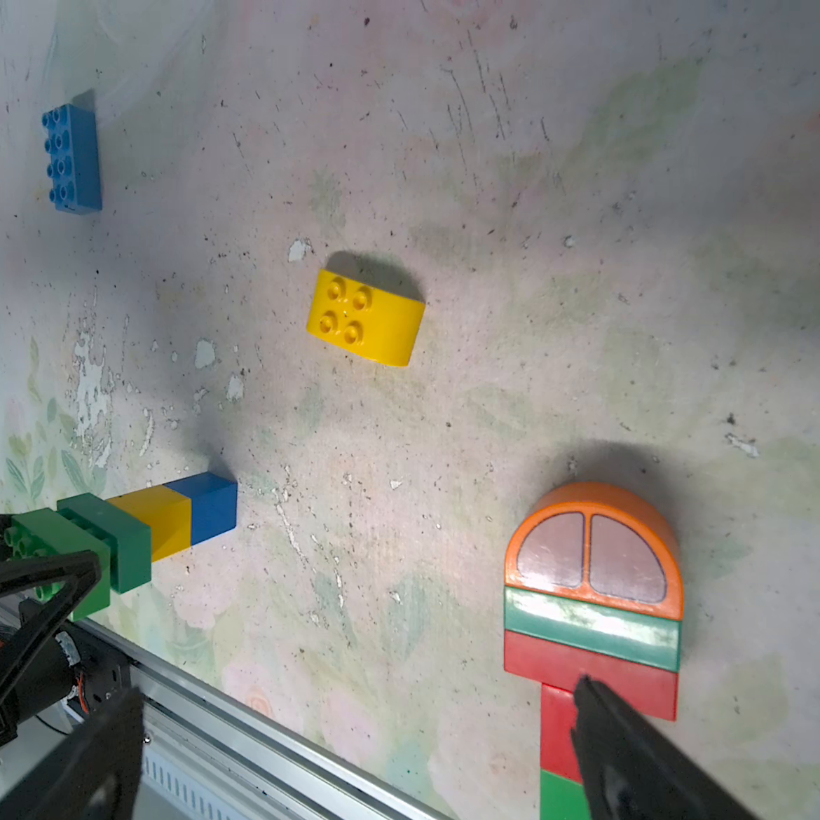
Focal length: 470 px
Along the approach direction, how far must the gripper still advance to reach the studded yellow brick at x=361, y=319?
17.1 cm
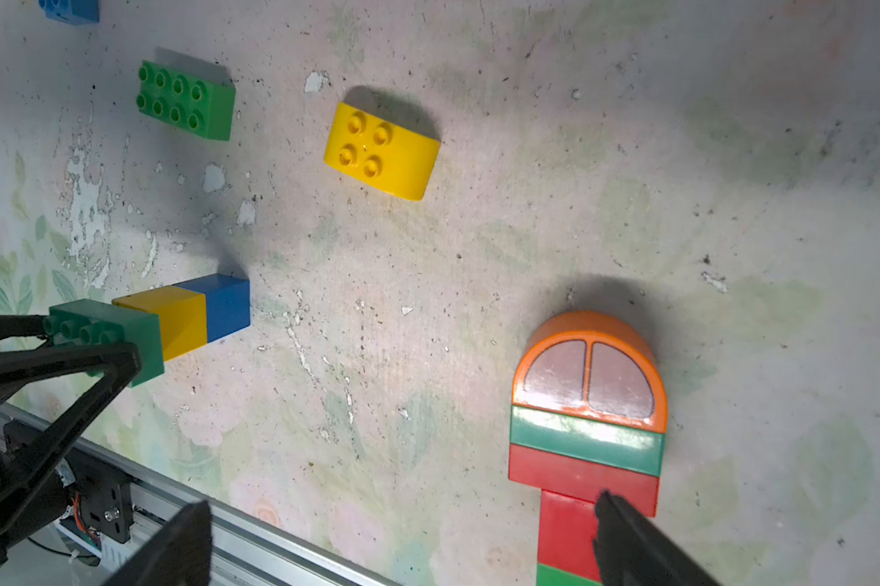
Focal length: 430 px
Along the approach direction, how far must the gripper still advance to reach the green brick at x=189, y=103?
22.5 cm
